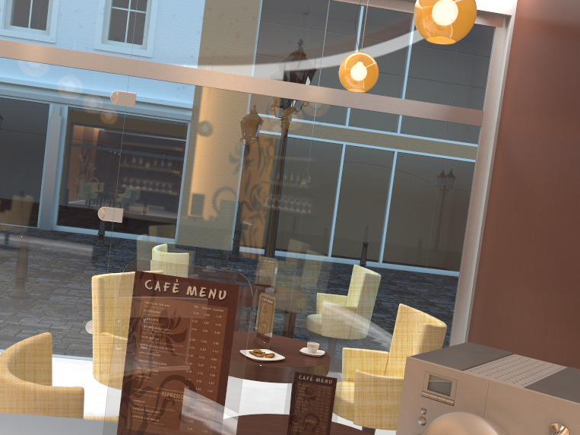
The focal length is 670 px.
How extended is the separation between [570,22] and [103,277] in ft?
12.7

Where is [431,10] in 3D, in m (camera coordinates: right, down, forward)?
(0.66, -0.97, 3.20)

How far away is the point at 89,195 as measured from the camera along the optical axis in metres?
5.79

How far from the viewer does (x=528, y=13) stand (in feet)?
19.2

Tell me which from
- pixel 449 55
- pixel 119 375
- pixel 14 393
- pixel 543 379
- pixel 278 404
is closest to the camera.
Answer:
pixel 543 379

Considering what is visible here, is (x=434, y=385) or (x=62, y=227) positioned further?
(x=62, y=227)

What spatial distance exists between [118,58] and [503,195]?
11.5 ft

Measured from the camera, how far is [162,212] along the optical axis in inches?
231

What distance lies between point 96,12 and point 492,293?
4145 millimetres

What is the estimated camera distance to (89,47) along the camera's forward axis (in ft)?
18.8

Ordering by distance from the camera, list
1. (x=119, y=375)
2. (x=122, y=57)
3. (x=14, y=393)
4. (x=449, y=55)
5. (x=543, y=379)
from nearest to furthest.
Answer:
(x=543, y=379), (x=119, y=375), (x=14, y=393), (x=122, y=57), (x=449, y=55)

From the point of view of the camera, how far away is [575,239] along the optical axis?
15.3ft

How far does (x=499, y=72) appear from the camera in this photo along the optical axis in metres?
6.21

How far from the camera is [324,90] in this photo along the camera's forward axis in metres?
6.00

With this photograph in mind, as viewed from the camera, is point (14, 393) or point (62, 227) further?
point (62, 227)

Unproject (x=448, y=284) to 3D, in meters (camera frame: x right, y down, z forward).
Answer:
(1.47, 0.62, 6.26)

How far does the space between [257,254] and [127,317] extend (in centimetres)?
473

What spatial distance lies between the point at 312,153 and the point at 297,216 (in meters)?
0.57

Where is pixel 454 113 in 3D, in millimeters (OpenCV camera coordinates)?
(1490, -940, 6171)

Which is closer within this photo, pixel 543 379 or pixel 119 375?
pixel 543 379

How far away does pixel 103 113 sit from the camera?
227 inches

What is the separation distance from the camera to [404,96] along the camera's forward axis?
6.11m

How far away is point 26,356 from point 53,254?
3.48 metres
